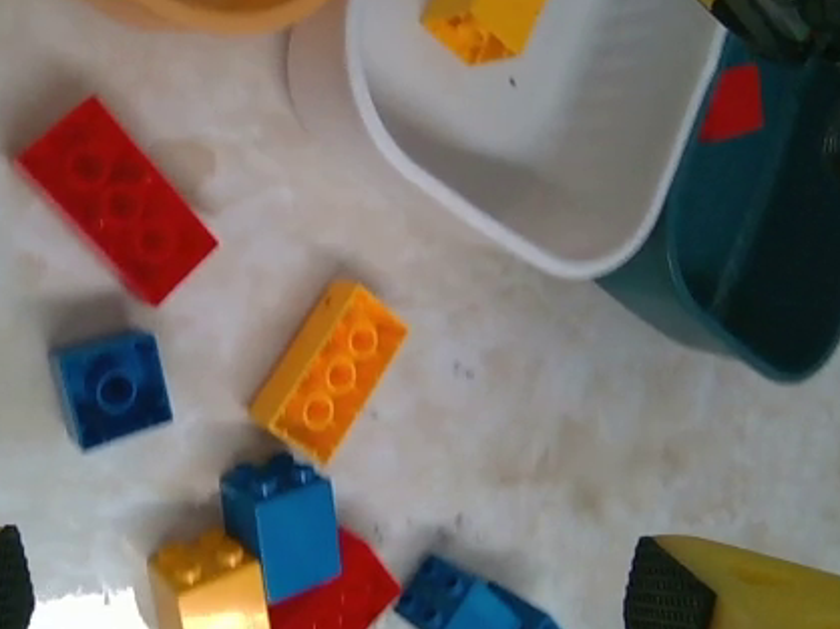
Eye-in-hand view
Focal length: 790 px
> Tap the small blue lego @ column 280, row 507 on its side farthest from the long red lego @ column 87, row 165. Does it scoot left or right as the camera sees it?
Left.
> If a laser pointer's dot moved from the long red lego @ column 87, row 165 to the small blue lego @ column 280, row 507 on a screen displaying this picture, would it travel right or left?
Right.
